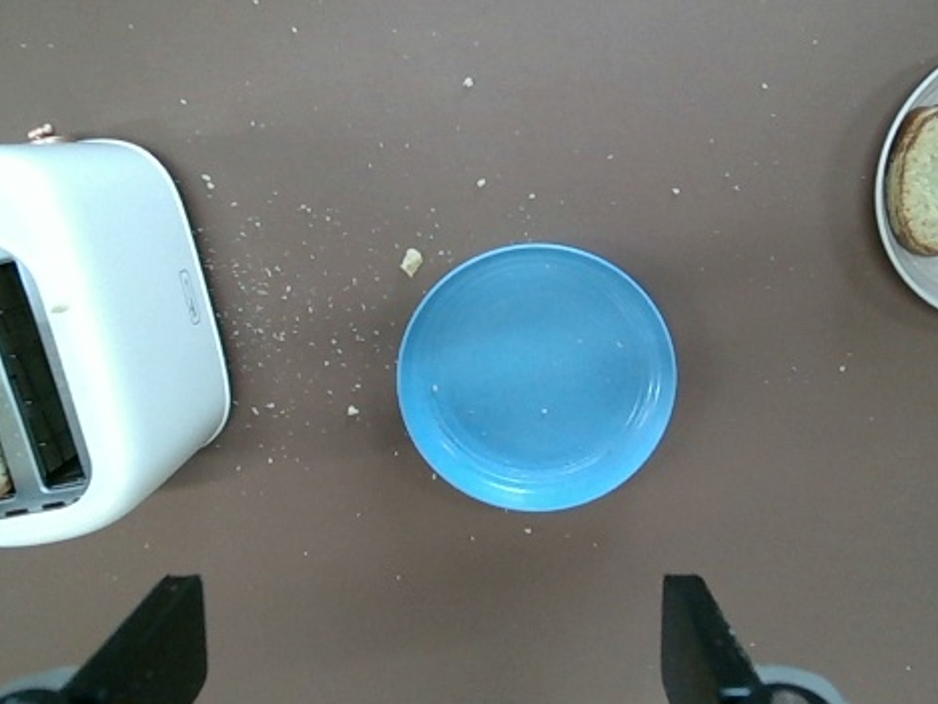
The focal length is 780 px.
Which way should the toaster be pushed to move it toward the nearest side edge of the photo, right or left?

left

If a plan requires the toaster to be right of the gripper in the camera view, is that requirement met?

no

